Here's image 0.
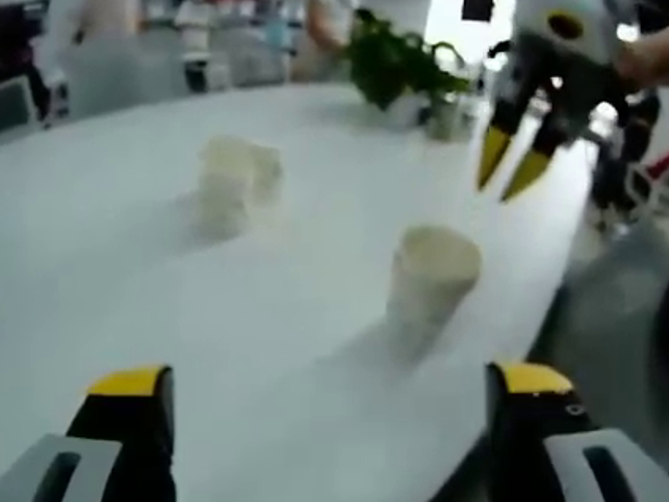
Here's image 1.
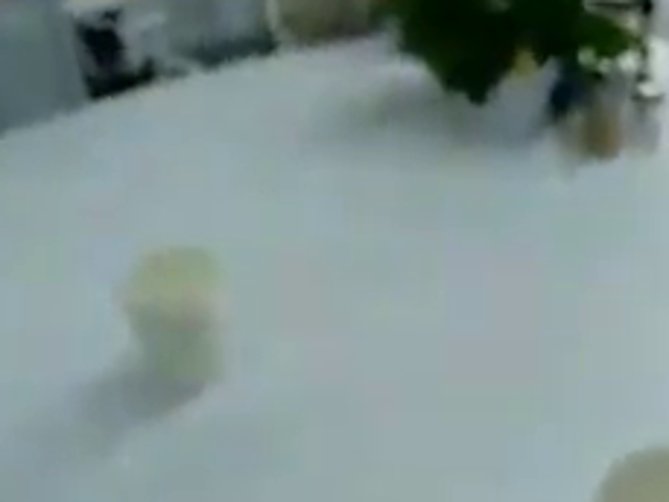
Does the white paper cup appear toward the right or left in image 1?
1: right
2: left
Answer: 2
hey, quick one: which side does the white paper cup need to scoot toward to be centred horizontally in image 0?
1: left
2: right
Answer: 1
